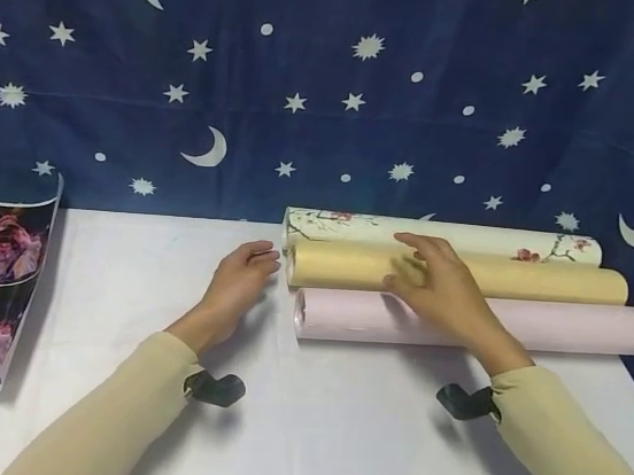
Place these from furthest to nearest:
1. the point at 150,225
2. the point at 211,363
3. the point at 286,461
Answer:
1. the point at 150,225
2. the point at 211,363
3. the point at 286,461

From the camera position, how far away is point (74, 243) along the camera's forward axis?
2.221ft

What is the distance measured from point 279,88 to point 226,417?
42.5 cm

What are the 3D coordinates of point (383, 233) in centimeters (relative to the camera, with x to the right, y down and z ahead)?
(8.4, -0.6, 72.0)

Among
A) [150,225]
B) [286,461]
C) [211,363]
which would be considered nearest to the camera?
[286,461]

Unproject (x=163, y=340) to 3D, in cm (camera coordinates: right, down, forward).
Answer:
(-13.7, 10.4, 46.8)

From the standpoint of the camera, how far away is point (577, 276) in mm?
764

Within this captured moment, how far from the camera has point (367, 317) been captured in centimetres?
62.6

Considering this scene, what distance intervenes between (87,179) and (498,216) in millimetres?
593

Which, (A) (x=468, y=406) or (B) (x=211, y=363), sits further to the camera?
(B) (x=211, y=363)

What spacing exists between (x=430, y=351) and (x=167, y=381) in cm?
33.6

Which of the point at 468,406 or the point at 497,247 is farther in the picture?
the point at 497,247

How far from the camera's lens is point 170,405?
453mm

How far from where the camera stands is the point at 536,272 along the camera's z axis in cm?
75.5

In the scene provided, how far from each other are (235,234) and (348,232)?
0.16 meters

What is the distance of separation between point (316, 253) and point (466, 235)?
0.24 metres

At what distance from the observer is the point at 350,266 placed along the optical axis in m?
0.67

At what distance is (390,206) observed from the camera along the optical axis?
2.663 ft

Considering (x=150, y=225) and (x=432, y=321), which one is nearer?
(x=432, y=321)

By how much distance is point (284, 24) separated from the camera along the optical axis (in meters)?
0.60

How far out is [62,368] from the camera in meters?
0.54

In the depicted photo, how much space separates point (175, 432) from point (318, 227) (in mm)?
330

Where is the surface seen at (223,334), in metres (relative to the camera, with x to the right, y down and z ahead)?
(-0.090, 0.105, 0.515)
